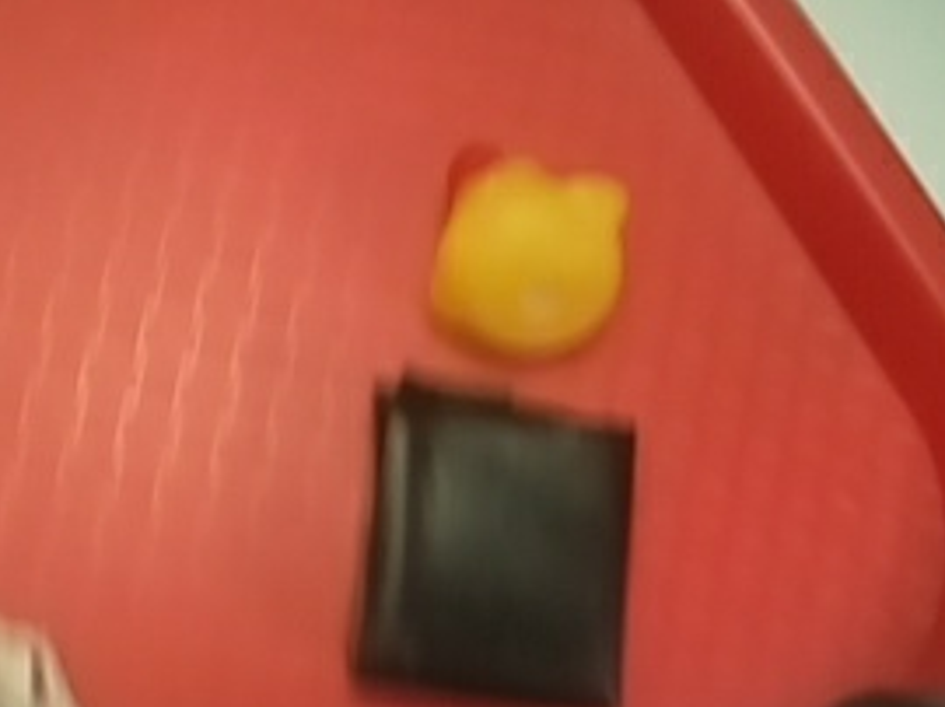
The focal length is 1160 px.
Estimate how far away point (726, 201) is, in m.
0.216
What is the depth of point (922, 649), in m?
0.208
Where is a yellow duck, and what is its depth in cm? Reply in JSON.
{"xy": [530, 243], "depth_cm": 19.3}
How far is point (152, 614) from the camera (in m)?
0.199
